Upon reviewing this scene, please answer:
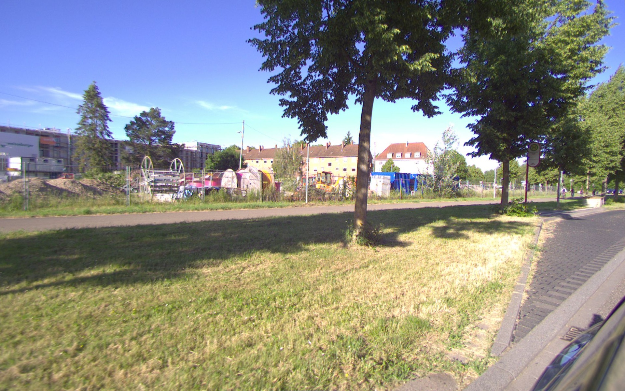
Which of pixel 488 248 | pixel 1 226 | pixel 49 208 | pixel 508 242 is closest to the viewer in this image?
pixel 488 248

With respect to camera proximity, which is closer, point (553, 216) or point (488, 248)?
point (488, 248)

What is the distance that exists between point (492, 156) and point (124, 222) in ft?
47.6

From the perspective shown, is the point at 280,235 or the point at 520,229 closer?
the point at 280,235

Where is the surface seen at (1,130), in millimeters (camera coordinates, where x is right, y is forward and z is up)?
(-73516, 77482, 14100)

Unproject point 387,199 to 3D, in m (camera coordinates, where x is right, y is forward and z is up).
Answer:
(6.04, 24.76, -0.56)

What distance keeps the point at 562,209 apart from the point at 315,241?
17.6 metres

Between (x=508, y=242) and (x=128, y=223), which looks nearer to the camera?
(x=508, y=242)

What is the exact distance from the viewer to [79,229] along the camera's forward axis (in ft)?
27.6

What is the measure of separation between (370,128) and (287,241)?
343cm

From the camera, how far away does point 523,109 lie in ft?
44.0

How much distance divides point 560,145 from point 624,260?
17147mm

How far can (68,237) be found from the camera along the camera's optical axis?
7.64 meters

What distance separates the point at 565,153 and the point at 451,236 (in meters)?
18.0

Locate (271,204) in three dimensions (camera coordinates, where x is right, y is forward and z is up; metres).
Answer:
(-2.02, 17.63, -0.66)

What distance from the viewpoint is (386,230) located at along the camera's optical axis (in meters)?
9.79

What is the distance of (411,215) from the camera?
1346cm

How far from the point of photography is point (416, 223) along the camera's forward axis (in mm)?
11444

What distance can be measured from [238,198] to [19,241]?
11.7 metres

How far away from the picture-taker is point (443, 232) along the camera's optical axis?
9441 millimetres

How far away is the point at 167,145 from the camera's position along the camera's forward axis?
2743 inches

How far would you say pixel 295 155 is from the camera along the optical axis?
79031 mm

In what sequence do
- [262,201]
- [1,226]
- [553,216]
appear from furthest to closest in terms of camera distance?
[262,201]
[553,216]
[1,226]
